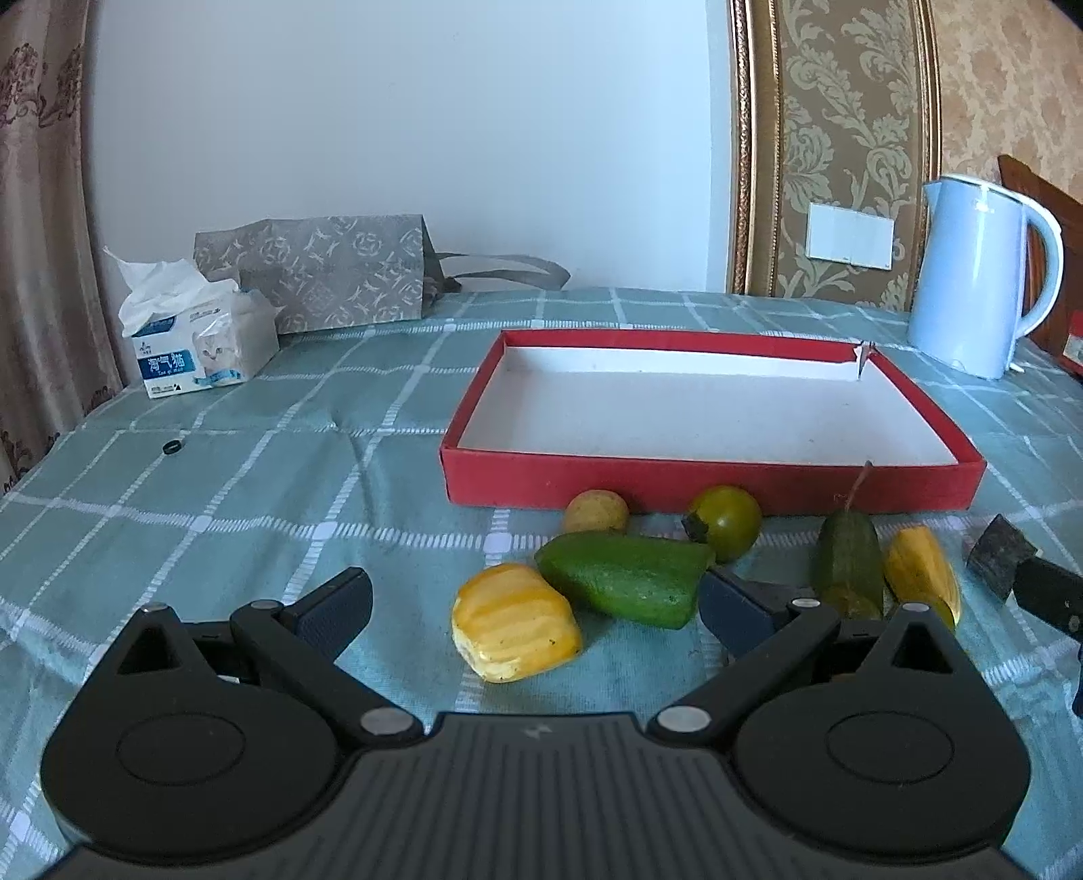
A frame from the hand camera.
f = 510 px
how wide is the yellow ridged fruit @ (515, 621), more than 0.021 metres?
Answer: yes
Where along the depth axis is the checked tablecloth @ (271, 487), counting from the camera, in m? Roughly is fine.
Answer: 0.27
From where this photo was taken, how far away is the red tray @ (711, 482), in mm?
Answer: 230
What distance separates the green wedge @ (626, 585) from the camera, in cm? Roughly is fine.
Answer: 18
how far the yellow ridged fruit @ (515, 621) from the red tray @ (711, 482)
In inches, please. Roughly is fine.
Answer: 5
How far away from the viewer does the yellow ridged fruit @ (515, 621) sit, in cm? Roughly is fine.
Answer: 17
